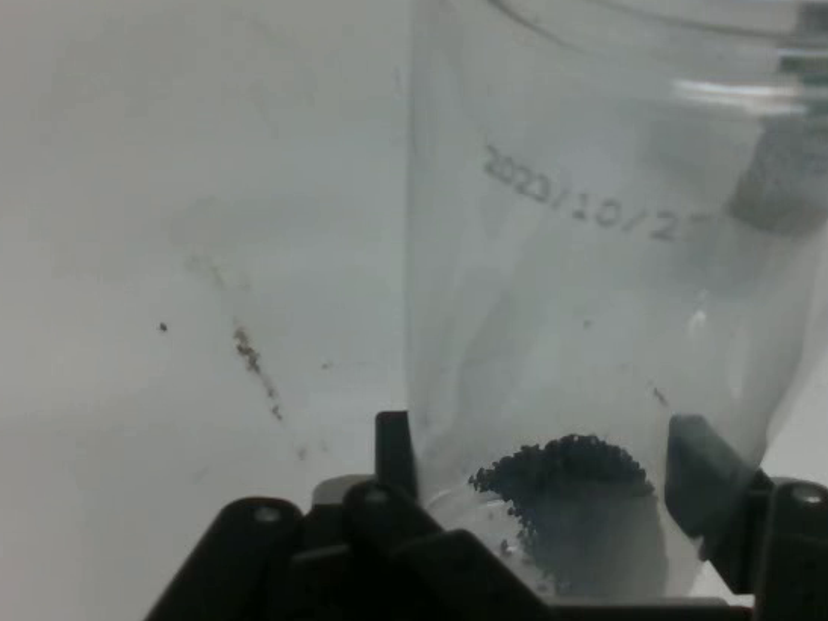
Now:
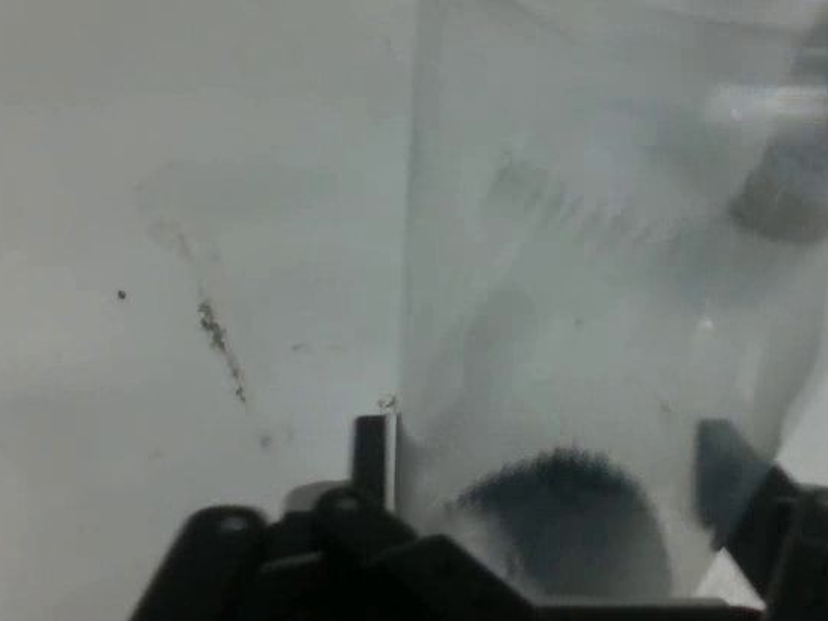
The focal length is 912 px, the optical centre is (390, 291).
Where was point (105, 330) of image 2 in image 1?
[150, 360]
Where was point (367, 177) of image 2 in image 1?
[381, 202]
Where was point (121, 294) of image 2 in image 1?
[163, 327]
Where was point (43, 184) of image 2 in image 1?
[85, 228]
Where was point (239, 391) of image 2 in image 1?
[275, 409]
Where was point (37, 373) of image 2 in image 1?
[91, 403]
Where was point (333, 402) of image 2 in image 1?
[360, 414]
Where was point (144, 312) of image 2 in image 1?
[184, 341]
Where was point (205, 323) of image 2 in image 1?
[240, 348]
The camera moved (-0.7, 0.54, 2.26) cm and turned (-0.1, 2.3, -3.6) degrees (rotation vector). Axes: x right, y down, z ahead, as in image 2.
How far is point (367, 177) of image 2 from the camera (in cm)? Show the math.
Match in image 1: (381, 202)
Lens distortion: small
Corrected for the turn = (381, 202) rotated by (0.1, -2.3, 3.6) degrees = (350, 199)
Disparity in y = 199 − 177 = 22 px
Pixels from centre = 199 − 291 = -92 px
Depth = (focal length × move down − pixels from centre × move ahead) / disparity = (912 × 0.54 − (-92) × 2.26) / 22 = (492.48 − (-207.92)) / 22 = 700.4 / 22 = 31.8 cm
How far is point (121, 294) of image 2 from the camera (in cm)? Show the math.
Match in image 1: (163, 327)
Lens distortion: small
Corrected for the turn = (163, 327) rotated by (0.1, -2.3, 3.6) degrees = (122, 310)
Disparity in y = 310 − 294 = 16 px
Pixels from centre = 310 − 291 = 19 px
Depth = (focal length × move down − pixels from centre × move ahead) / disparity = (912 × 0.54 − 19 × 2.26) / 16 = (492.48 − 42.94) / 16 = 449.54 / 16 = 28.1 cm
